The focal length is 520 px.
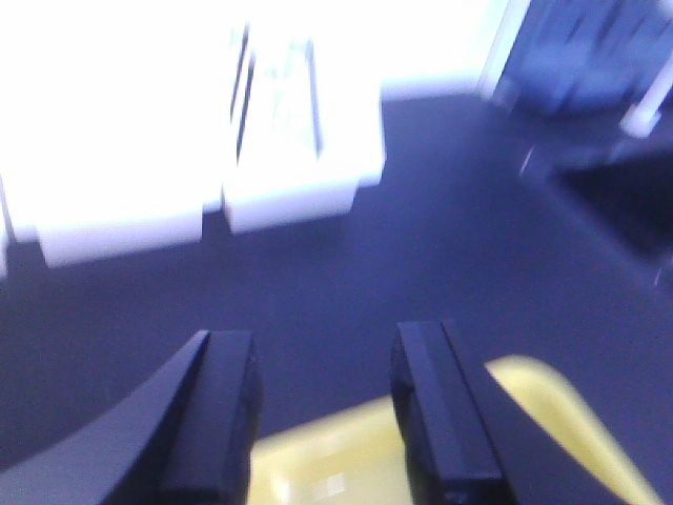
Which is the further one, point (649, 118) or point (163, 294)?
point (649, 118)

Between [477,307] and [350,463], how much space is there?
202 mm

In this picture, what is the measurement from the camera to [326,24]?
23.91 inches

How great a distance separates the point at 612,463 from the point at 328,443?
0.196 meters

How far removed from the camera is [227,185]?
0.455 m

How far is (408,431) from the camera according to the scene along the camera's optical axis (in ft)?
0.314

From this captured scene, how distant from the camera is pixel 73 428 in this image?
1.150 ft

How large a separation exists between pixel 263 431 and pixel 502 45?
2.173ft

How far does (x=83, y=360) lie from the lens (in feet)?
1.272

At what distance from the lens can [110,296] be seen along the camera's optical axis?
43.3 centimetres

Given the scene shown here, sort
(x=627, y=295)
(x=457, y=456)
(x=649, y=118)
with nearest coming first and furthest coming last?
(x=457, y=456) < (x=627, y=295) < (x=649, y=118)

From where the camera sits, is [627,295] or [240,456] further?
[627,295]

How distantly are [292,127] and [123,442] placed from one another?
20.49 inches

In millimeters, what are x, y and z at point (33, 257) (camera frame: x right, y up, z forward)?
(-252, -22, 450)

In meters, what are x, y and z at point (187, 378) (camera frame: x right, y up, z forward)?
(-0.025, -0.026, 0.094)

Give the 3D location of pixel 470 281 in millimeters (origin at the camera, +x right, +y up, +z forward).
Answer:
(142, -49, 508)

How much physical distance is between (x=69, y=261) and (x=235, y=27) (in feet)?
0.941

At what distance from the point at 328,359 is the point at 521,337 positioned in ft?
0.586

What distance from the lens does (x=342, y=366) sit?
0.416 metres

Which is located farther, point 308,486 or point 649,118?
point 649,118

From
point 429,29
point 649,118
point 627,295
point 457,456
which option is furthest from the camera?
point 649,118

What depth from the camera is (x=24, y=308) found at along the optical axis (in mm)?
412

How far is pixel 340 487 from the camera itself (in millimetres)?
347
